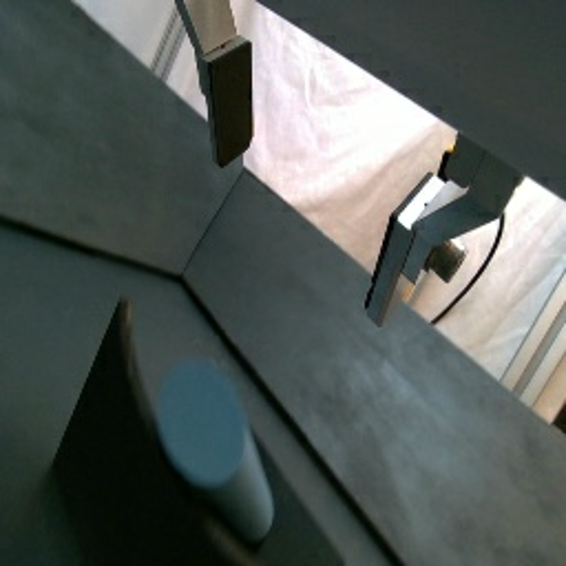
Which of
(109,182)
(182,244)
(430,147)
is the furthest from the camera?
(430,147)

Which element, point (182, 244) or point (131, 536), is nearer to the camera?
point (131, 536)

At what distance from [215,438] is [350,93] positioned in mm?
629

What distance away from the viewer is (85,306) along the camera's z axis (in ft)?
0.958

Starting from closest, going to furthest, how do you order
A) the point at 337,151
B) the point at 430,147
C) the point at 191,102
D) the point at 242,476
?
1. the point at 242,476
2. the point at 430,147
3. the point at 337,151
4. the point at 191,102

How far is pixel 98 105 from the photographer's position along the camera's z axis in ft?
1.265

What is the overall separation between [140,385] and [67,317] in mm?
153

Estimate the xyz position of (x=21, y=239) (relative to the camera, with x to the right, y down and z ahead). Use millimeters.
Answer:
(-227, -30, 304)

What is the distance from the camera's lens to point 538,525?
30.3 cm

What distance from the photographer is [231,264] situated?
1.567ft

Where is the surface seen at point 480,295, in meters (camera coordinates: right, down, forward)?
(0.292, 0.010, 0.490)

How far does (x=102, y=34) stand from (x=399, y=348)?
0.444 metres

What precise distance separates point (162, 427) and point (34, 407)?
108 mm

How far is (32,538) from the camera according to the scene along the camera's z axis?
14.4cm

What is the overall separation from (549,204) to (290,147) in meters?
0.417

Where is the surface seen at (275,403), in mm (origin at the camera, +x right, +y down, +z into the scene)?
(-1, 95, 373)

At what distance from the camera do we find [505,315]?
0.470 meters

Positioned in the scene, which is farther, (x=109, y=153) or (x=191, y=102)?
(x=191, y=102)

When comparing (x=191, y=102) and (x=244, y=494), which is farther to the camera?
(x=191, y=102)

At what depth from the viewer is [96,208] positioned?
37.0 cm

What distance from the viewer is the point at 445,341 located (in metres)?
0.411

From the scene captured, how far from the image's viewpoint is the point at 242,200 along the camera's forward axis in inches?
22.04

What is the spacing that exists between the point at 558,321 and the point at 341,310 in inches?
10.11
